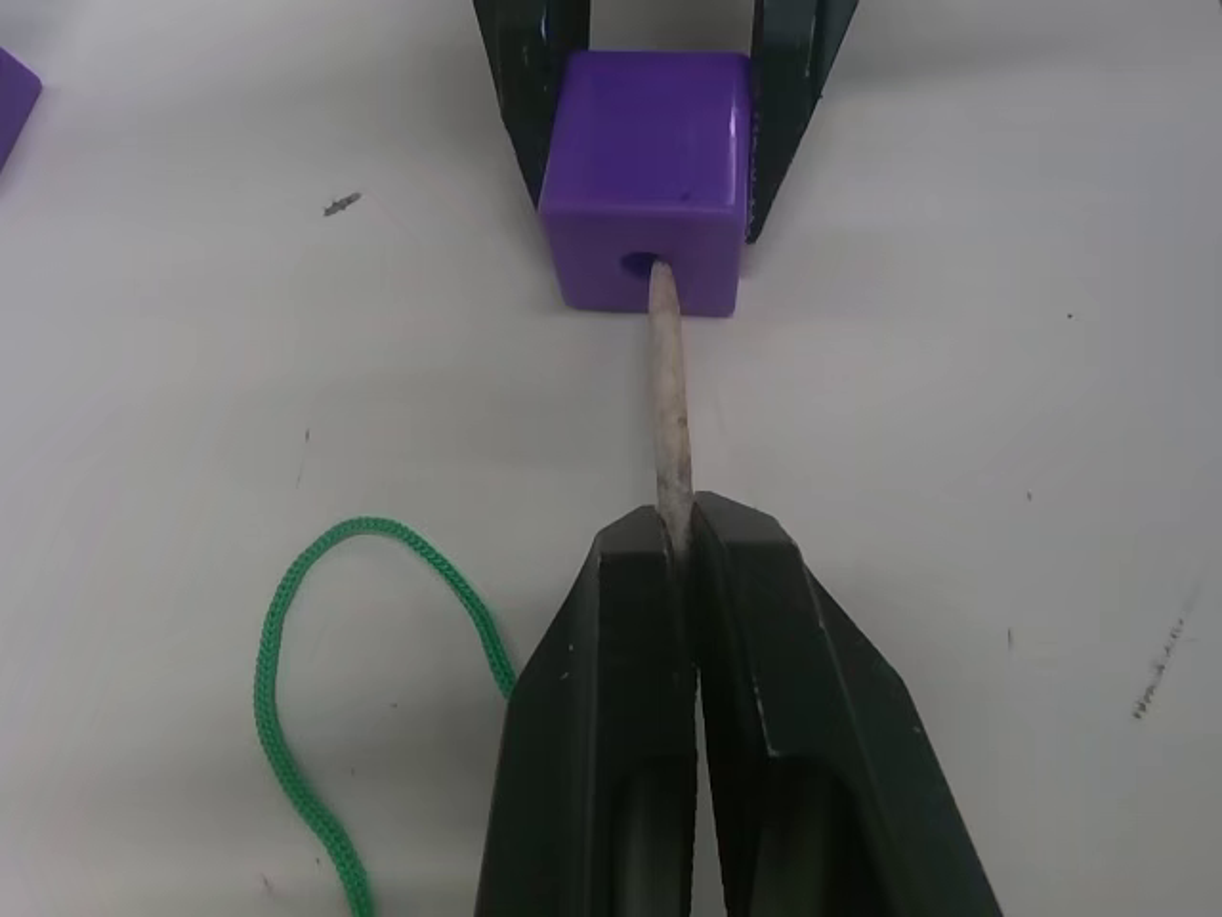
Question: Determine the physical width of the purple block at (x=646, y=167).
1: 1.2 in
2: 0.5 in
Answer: 1

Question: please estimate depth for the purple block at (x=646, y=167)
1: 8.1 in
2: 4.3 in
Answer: 2

